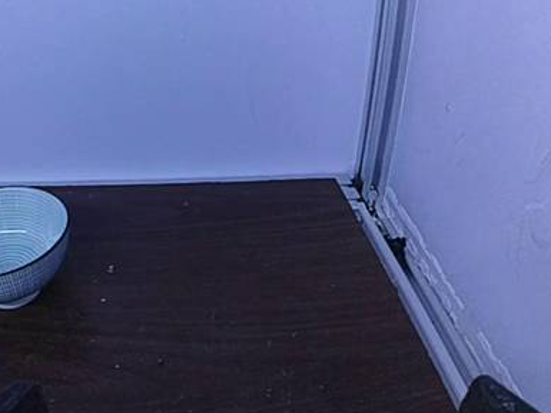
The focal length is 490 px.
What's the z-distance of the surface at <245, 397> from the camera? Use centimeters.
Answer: 27.9 cm
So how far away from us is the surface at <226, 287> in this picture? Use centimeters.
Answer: 36.2 cm
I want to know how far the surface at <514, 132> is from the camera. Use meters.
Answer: 0.313 m
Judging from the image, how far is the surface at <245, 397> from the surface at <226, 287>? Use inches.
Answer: 4.0 in
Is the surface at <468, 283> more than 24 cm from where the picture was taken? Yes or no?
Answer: Yes
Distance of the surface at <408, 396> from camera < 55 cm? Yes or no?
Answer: Yes
